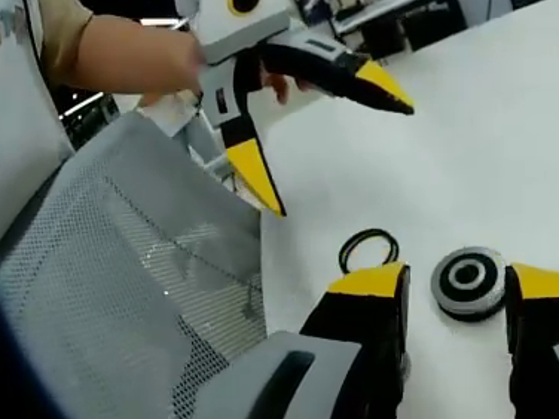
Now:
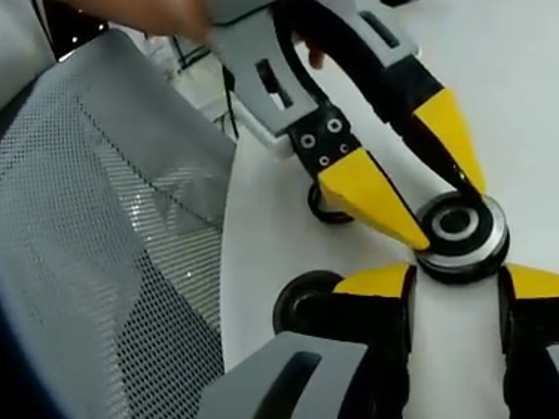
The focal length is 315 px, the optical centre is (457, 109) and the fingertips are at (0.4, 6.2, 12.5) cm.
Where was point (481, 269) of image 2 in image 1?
[489, 310]
